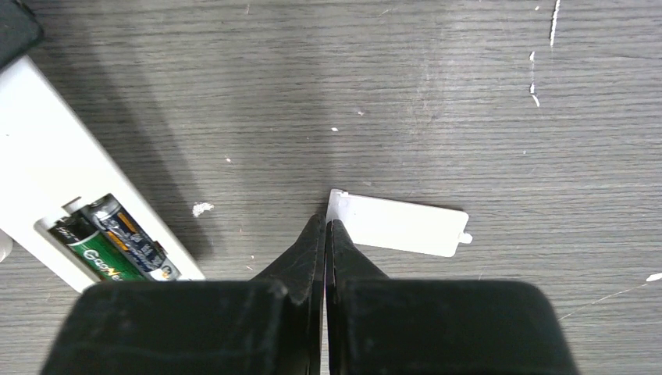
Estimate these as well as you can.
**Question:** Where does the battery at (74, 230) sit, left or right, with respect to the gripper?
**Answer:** Left, judging by the image.

